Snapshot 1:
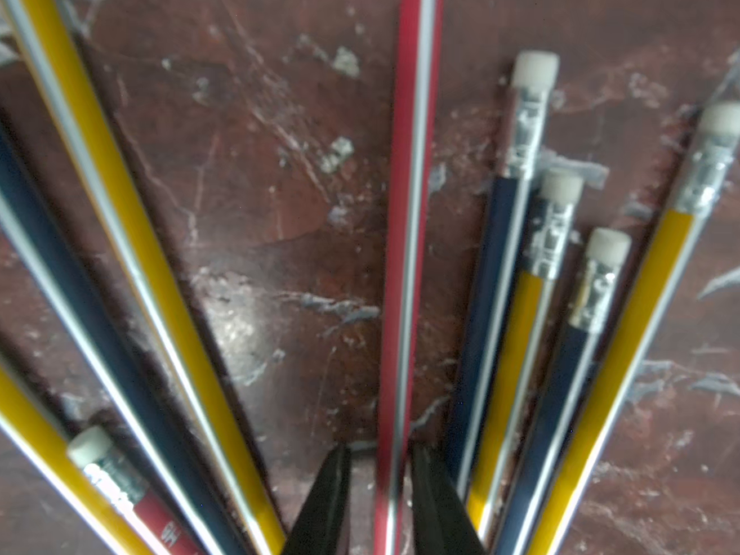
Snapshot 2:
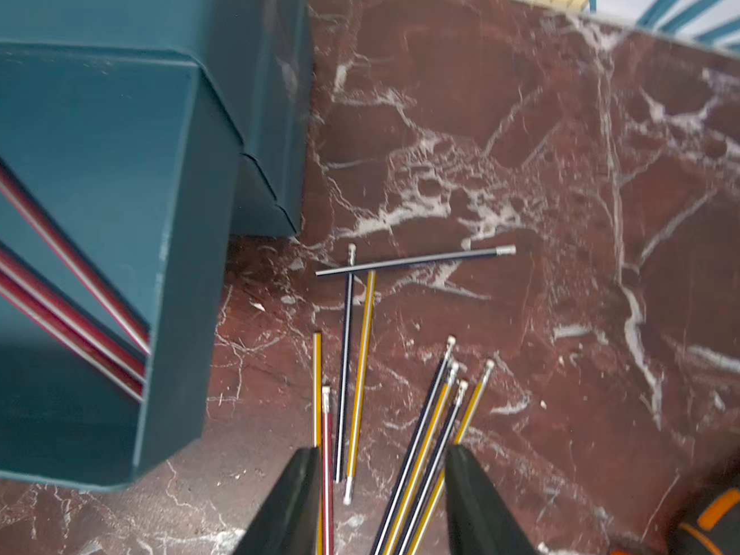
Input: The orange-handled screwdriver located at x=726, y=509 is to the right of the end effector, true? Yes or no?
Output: yes
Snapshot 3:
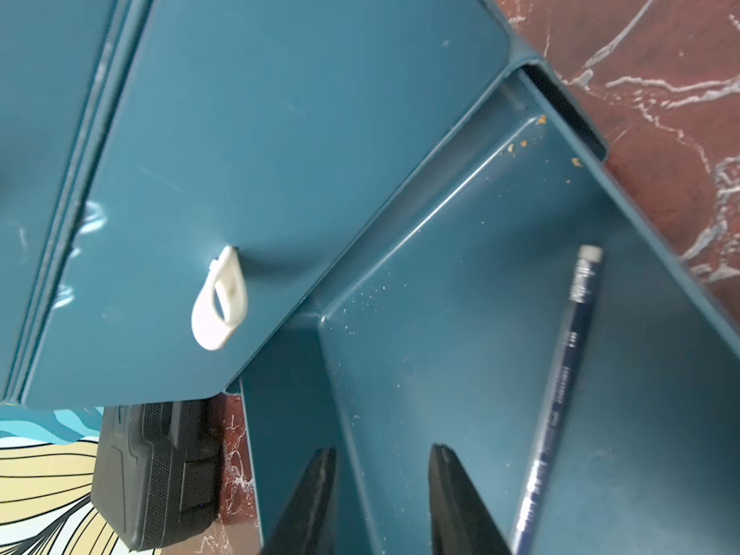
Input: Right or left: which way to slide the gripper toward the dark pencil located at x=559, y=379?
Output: right
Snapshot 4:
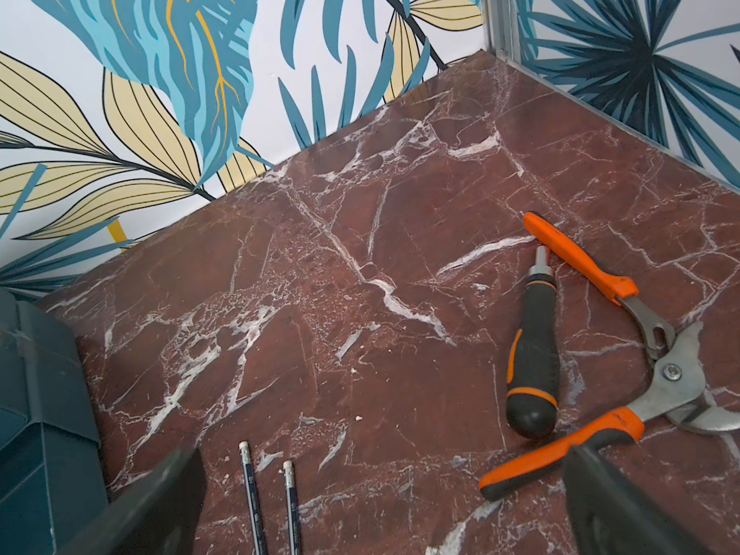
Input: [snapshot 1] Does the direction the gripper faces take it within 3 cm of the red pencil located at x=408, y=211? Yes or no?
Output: no
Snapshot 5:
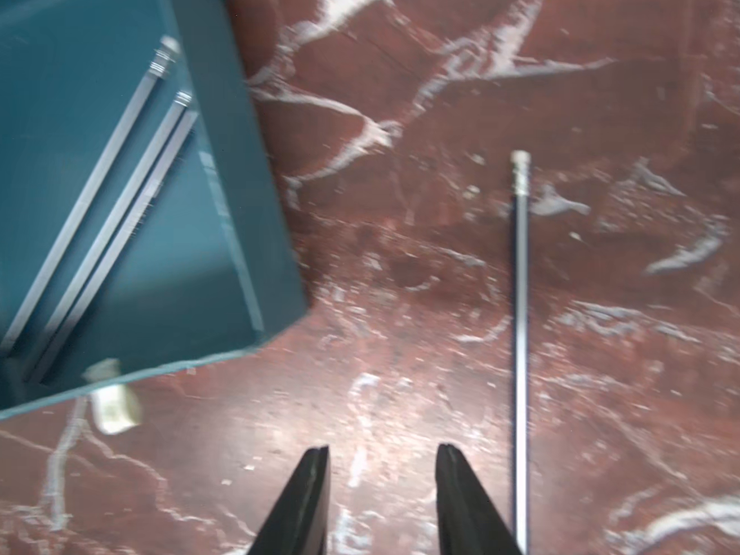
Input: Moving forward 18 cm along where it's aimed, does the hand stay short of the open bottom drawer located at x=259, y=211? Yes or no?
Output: no
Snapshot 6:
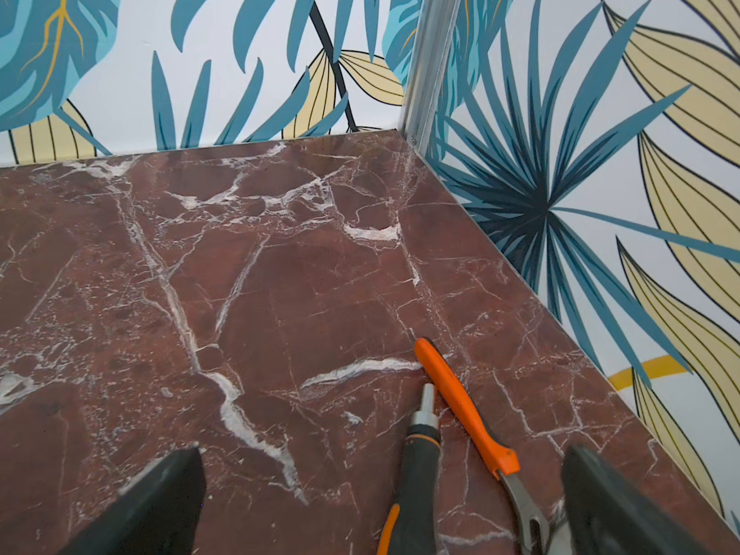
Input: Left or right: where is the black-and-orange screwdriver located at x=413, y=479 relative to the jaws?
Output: right
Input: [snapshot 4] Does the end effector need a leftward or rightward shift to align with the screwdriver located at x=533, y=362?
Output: right
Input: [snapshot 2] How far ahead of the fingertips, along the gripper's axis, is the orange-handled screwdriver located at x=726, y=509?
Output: approx. 11.4 cm
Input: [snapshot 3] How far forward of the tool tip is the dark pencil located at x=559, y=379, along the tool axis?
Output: approx. 4.5 cm
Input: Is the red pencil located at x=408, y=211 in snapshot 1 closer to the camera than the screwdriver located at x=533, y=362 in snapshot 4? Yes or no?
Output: yes
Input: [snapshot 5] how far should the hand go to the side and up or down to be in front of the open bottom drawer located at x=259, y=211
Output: left: 5.3 cm, then up: 2.9 cm
